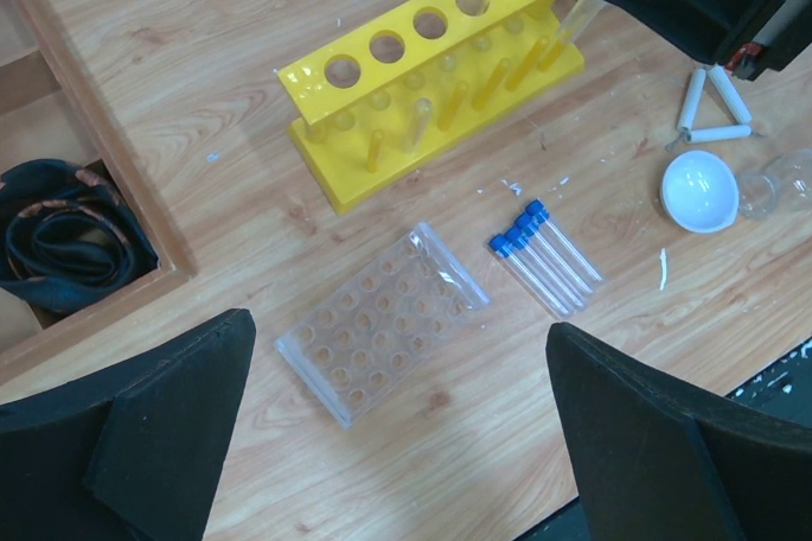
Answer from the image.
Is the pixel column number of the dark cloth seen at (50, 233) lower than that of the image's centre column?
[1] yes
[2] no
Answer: 1
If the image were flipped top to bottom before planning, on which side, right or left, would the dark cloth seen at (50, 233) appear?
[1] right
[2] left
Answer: 2
